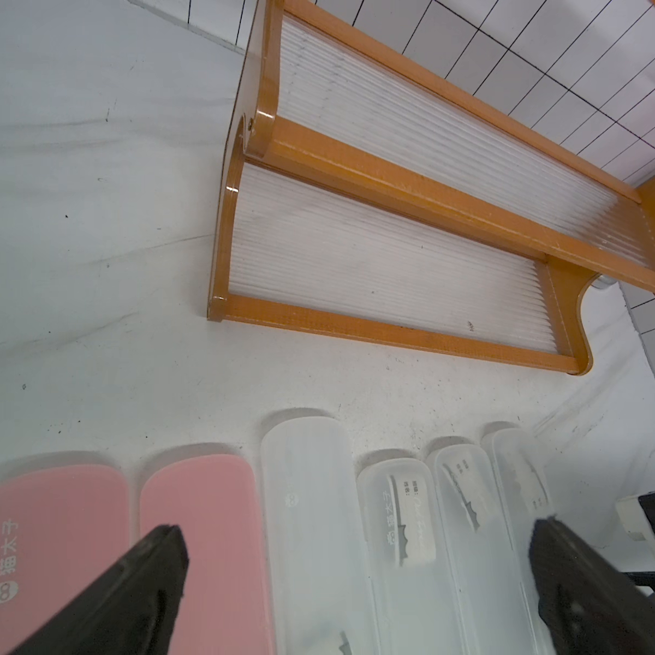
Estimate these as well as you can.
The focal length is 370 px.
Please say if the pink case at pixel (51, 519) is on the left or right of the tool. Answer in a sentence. In this image, the pink case at pixel (51, 519) sits on the gripper's left.
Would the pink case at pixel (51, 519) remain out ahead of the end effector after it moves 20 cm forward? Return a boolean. false
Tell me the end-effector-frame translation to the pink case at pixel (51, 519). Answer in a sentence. In the end effector's own frame, reaching the pink case at pixel (51, 519) takes a move of 17.2 cm to the left, 10.2 cm down and 8.1 cm forward.
